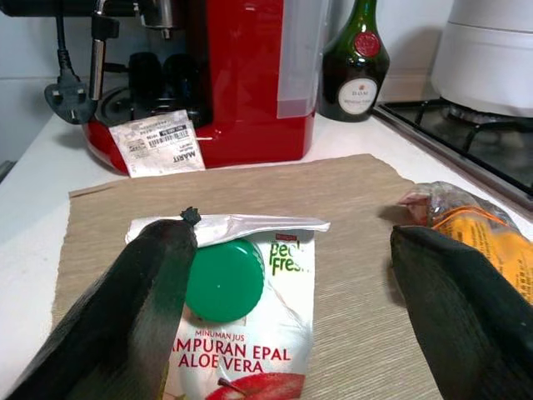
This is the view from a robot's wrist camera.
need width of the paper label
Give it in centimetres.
7.5 cm wide.
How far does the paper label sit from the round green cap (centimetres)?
Best guess: 25.1 cm.
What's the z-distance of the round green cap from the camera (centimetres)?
11.4 cm.
